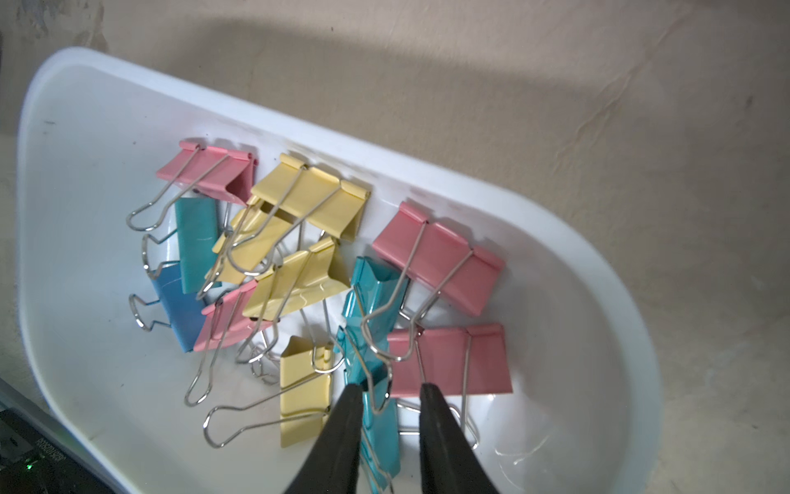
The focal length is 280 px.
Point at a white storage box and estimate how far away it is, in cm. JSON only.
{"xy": [103, 160], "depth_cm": 14.4}
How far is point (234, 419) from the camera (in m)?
0.158
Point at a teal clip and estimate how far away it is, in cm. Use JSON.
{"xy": [196, 210], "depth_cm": 16.0}
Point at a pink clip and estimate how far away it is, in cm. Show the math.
Position in the image: (226, 184)
Endpoints: (201, 192), (211, 146)
Size in the image = √((211 − 201)² + (192 − 146)²) = 47 px
Physical size ≈ 2.6 cm
Distance = focal length × physical size / size in the image = 280 × 2.6 / 47 = 15.5 cm
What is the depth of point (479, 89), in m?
0.120
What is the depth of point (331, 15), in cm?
13.8
